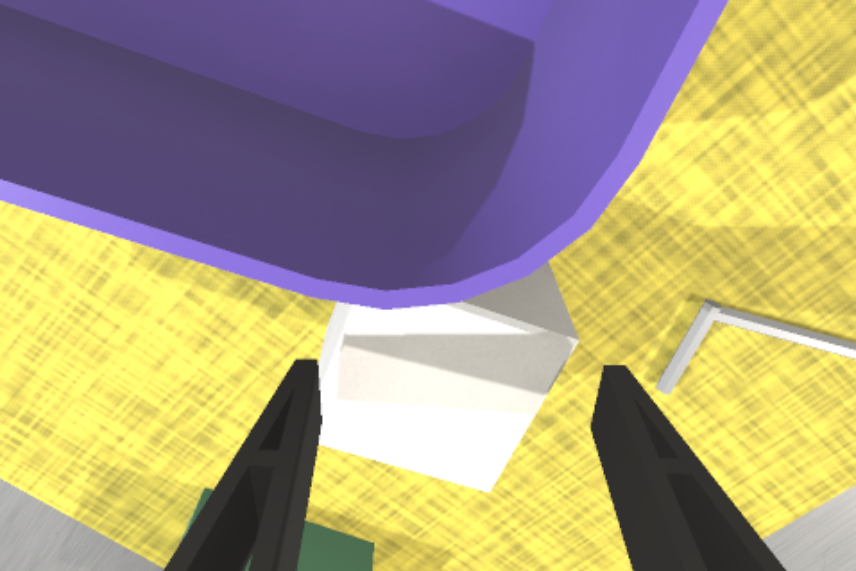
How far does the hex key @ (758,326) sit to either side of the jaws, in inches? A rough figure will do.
3 in right
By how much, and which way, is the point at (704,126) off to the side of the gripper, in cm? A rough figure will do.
6 cm right
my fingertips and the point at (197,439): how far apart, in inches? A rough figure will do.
about 5 in
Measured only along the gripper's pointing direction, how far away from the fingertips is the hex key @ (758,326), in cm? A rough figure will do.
about 5 cm
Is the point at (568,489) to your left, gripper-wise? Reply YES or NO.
NO
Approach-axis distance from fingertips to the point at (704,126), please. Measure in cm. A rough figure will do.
about 6 cm
